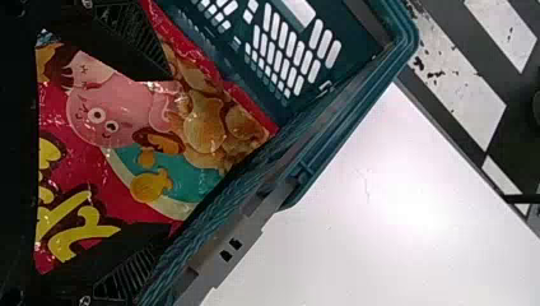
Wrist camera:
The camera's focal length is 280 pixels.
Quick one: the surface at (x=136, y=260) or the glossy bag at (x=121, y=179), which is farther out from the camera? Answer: The glossy bag at (x=121, y=179).
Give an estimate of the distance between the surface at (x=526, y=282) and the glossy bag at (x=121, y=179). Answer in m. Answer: 0.536 meters or so.
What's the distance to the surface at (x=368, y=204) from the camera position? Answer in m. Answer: The camera is 0.319 meters from the surface at (x=368, y=204).
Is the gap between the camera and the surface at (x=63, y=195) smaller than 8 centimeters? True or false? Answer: False
